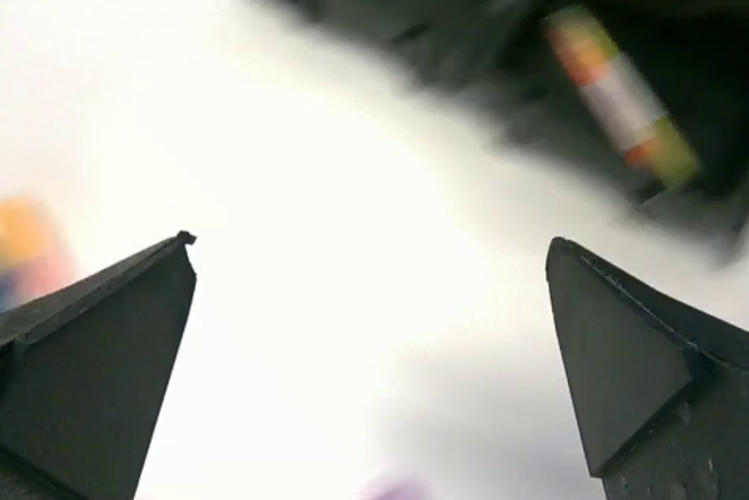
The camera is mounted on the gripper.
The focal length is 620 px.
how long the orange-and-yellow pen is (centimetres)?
13.4 cm
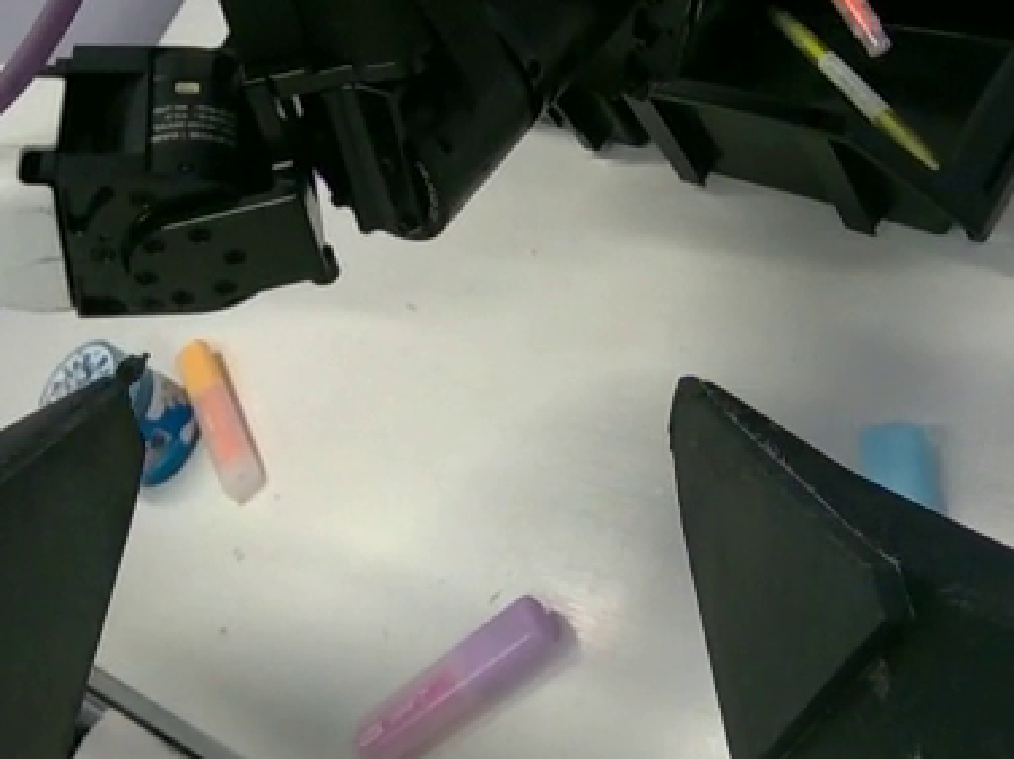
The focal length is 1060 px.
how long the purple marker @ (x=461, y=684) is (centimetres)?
10.6 cm
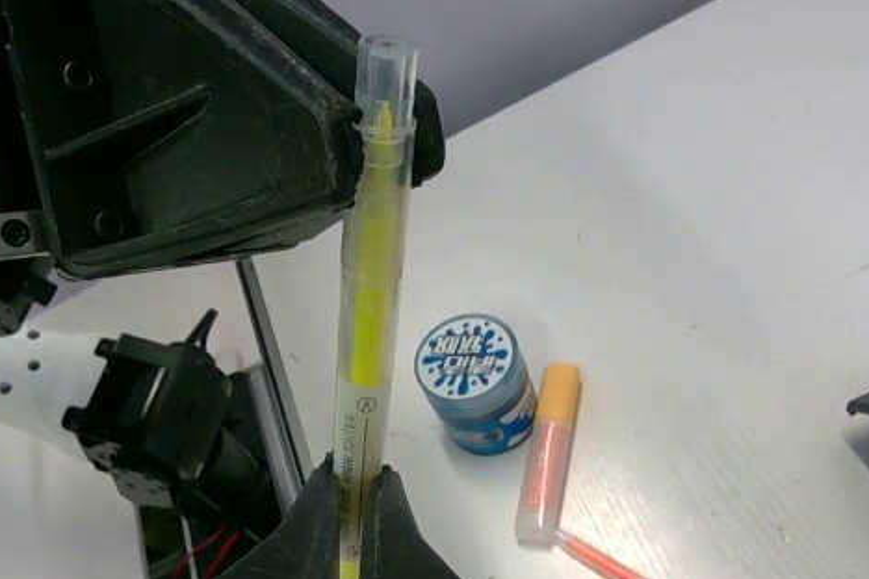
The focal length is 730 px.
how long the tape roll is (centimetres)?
9.0 cm
